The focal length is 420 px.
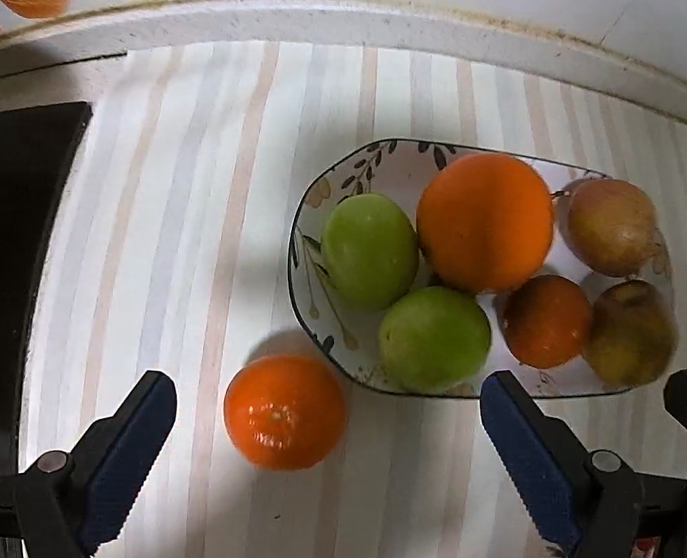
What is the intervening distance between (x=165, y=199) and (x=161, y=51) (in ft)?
0.503

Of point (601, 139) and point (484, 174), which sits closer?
point (484, 174)

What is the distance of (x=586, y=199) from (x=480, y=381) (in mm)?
132

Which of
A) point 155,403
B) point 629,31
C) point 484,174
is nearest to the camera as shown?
point 155,403

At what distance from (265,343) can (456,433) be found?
13.2cm

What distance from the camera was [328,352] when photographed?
223mm

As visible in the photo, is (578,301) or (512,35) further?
(512,35)

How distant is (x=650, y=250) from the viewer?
0.211 m

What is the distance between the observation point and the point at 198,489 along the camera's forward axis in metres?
0.227

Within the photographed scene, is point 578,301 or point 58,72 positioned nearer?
point 578,301

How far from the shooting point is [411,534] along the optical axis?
0.226 meters

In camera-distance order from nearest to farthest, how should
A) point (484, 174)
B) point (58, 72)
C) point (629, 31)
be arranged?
point (484, 174)
point (629, 31)
point (58, 72)

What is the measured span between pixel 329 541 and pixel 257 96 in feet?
1.042

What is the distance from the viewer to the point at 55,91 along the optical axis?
29.5cm

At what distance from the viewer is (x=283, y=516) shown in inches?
8.90

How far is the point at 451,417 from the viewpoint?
0.804ft

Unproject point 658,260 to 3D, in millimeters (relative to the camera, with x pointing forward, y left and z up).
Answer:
(249, -239, 11)

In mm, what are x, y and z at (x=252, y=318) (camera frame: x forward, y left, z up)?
(255, 57, -25)

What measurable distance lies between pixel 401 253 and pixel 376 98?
0.152 meters

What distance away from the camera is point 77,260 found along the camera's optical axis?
0.259 meters

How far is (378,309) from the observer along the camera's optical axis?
226mm

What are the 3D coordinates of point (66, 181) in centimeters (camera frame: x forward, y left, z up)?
(27.3, 22.0, 7.6)

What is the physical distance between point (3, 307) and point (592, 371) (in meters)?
0.428
